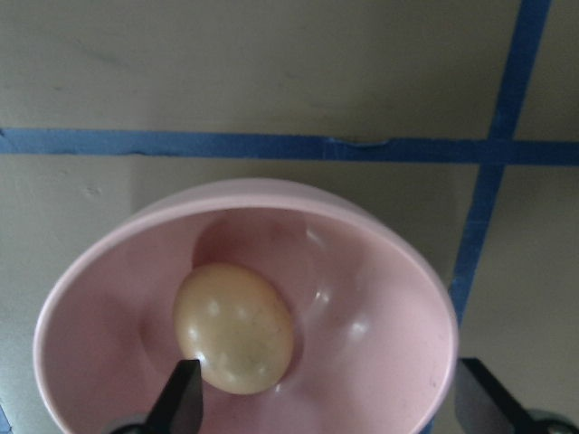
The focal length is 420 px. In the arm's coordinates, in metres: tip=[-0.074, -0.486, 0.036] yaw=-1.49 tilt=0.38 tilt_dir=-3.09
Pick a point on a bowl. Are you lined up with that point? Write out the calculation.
Bowl: at (371, 370)
Going straight down, the gripper lands at: (321, 328)
Offset right in the image ≈ 0.020 m
Offset up in the image ≈ -0.007 m
Image right, in the arm's axes = (cos(yaw), sin(yaw)) = (cos(-1.49), sin(-1.49)) = (0.081, -0.997)
Image up, in the arm's axes = (-sin(yaw), cos(yaw)) = (0.997, 0.081)
Move = offset right × image right + offset up × image up = 0.020 × (0.081, -0.997) + (-0.007) × (0.997, 0.081) = (-0.005, -0.021) m
Goal = tip + move = (-0.074, -0.486) + (-0.005, -0.021) = (-0.079, -0.507) m
Length of the move = √((-0.005)² + (-0.021)²) = 0.022 m
Lined up (within 0.02 m)? 0.022 ≥ 0.02, so no
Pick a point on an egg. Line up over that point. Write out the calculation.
Egg: at (232, 320)
Going straight down, the gripper lands at: (321, 328)
Offset right in the image ≈ -0.036 m
Offset up in the image ≈ 0.016 m
Image right, in the arm's axes = (cos(yaw), sin(yaw)) = (cos(-1.49), sin(-1.49)) = (0.081, -0.997)
Image up, in the arm's axes = (-sin(yaw), cos(yaw)) = (0.997, 0.081)
Move = offset right × image right + offset up × image up = -0.036 × (0.081, -0.997) + 0.016 × (0.997, 0.081) = (0.013, 0.037) m
Goal = tip + move = (-0.074, -0.486) + (0.013, 0.037) = (-0.061, -0.449) m
Length of the move = √(0.013² + 0.037²) = 0.039 m
Already lined up (within 0.02 m)? 0.039 ≥ 0.02, so no
